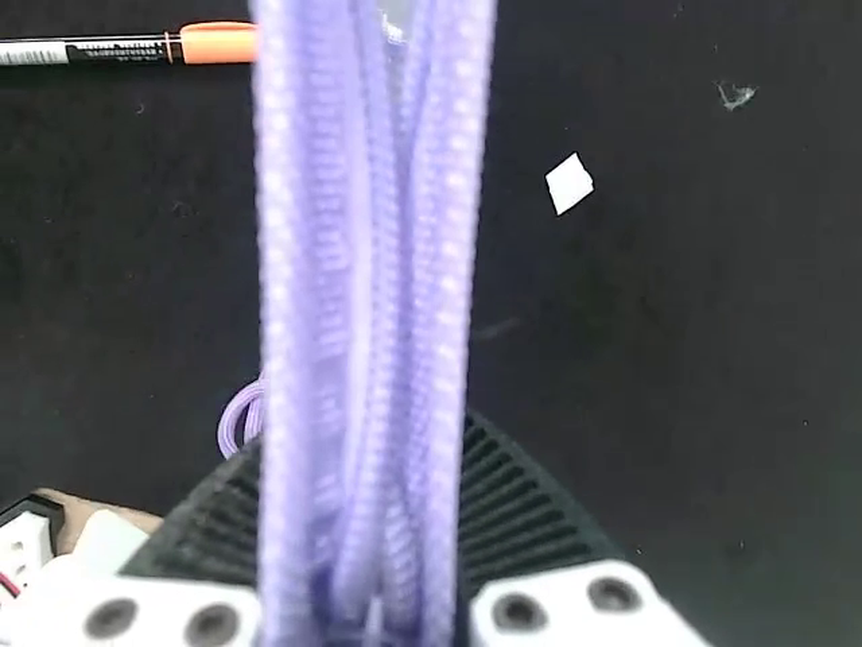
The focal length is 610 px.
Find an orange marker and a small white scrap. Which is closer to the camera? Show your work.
Orange marker: at (205, 43), depth ≈ 24.6 cm
Small white scrap: at (570, 182), depth ≈ 30.4 cm
Compare the depths: 24.6 < 30.4
Closer: orange marker
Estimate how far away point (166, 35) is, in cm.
24.4
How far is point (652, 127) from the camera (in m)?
0.317
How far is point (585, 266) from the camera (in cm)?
31.1
